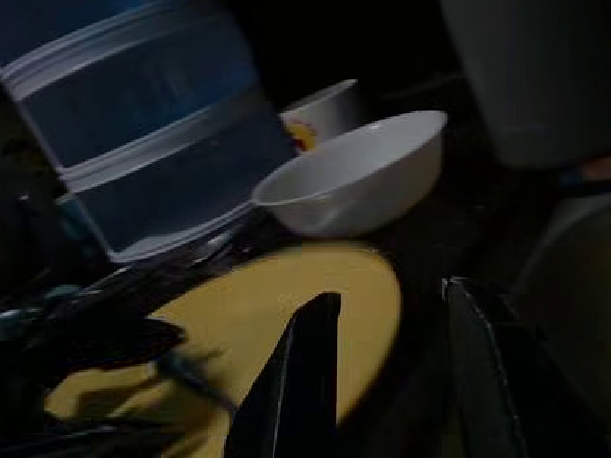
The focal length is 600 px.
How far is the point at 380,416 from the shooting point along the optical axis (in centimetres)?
24.6

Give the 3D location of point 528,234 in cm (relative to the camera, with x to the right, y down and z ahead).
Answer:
(14.2, 0.3, 36.6)

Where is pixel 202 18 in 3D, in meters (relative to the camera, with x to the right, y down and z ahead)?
(-0.098, -0.204, 0.566)

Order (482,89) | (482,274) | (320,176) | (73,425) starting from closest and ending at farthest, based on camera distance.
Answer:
1. (73,425)
2. (482,274)
3. (482,89)
4. (320,176)

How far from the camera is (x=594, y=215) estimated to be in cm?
36.9

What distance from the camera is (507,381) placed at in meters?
0.076

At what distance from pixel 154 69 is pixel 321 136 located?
0.167 m

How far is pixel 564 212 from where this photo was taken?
38.2 centimetres

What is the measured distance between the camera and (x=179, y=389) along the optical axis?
31.0 centimetres

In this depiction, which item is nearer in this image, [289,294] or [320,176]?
[289,294]

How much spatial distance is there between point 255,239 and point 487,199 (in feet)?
0.669

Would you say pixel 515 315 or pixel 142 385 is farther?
pixel 142 385

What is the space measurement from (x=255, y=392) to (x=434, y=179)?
13.56 inches

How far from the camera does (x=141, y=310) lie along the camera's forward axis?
460mm

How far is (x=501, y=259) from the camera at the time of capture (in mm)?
342

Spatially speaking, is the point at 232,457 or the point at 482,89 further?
the point at 482,89

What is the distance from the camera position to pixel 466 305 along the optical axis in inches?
3.72

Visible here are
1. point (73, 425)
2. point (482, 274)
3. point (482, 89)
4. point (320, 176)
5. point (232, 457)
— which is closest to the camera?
point (232, 457)

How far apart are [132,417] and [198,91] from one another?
1.166ft

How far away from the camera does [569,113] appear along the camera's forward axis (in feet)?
1.206

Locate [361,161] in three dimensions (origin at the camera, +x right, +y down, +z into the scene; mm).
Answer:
(48, -59, 499)

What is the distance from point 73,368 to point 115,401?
3.1cm

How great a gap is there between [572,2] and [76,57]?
0.409 m
